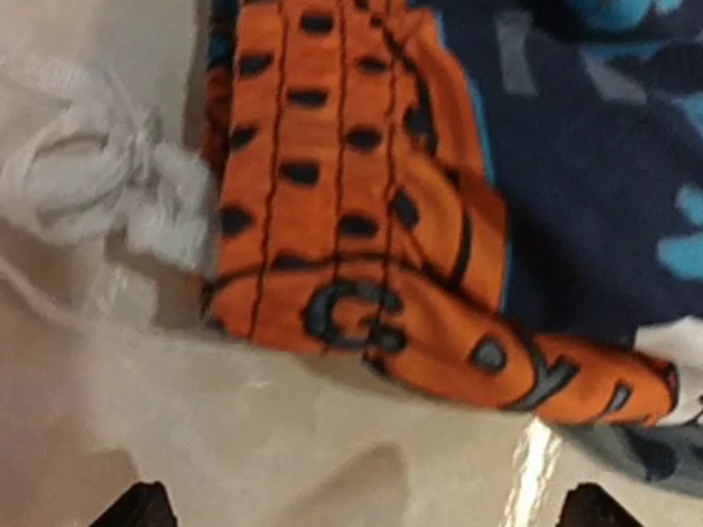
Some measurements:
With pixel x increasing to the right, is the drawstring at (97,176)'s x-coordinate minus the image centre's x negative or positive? negative
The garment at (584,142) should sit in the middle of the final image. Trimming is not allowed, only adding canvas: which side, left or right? right
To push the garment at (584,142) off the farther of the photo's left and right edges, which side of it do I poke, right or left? right
